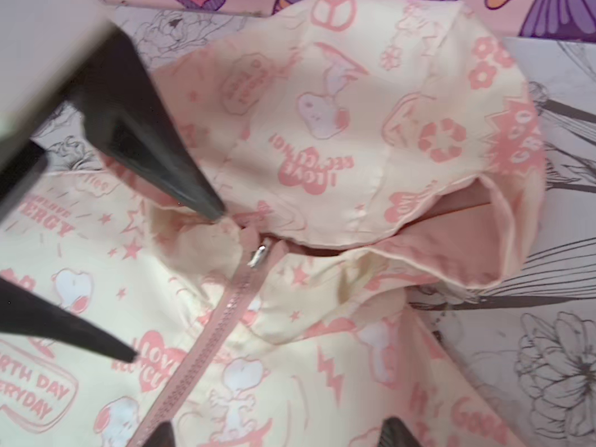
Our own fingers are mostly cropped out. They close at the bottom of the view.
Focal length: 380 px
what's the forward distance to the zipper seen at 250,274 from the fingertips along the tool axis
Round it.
14 cm along the approach axis.
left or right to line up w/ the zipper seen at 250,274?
The answer is left.
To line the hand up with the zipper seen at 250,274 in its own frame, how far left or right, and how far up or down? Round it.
Shift 2 cm to the left and 4 cm down.
